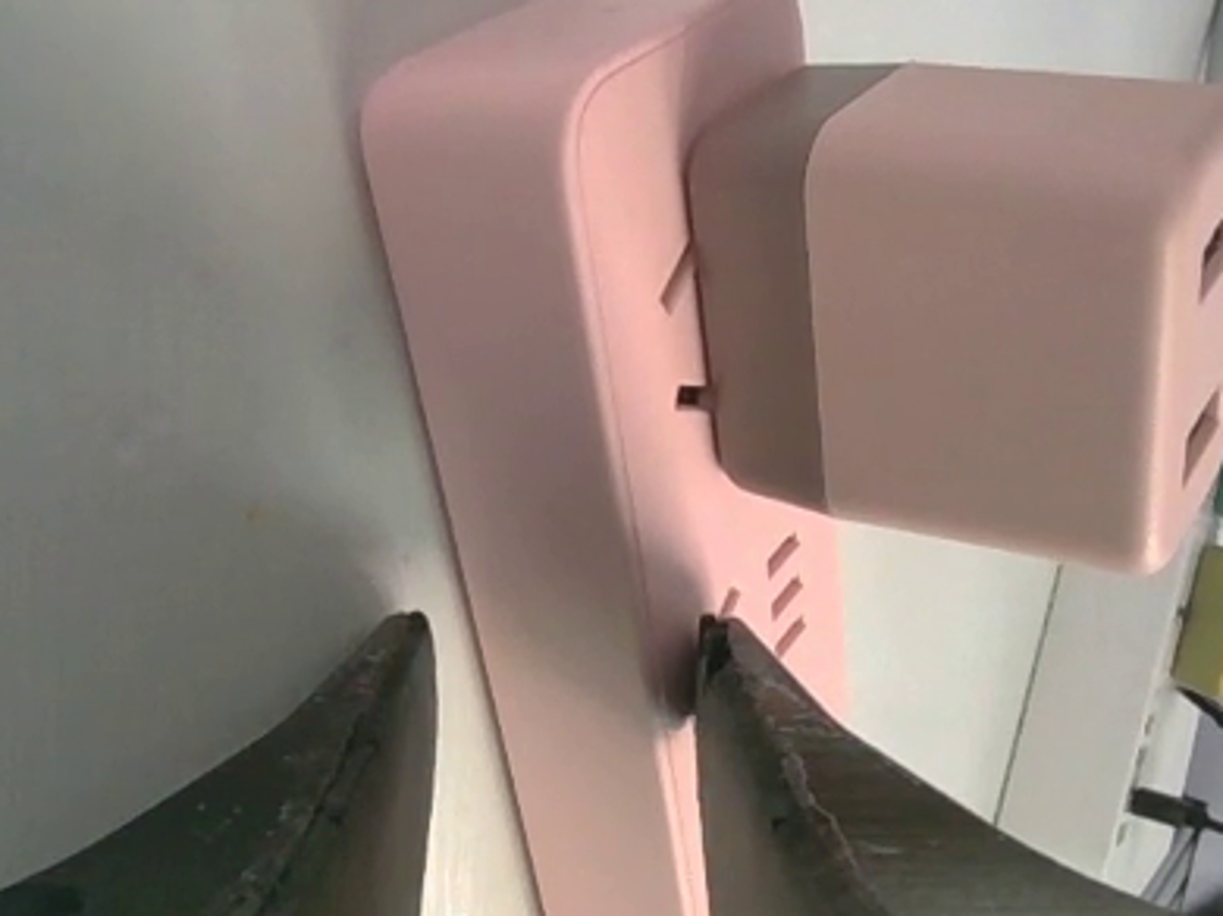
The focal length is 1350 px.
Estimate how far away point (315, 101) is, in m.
0.125
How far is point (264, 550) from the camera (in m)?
0.132
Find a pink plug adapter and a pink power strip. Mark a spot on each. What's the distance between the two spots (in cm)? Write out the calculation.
Pink plug adapter: pixel (970, 227), depth ≈ 11.5 cm
Pink power strip: pixel (534, 120), depth ≈ 11.6 cm
Offset in the image plane ≈ 3.8 cm
Depth offset = 11.6 - 11.5 = 0.1 cm
Distance = √(offset in the image plane² + depth offset²) = √(3.8² + 0.1²) = 3.8 cm
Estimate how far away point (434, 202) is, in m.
0.126
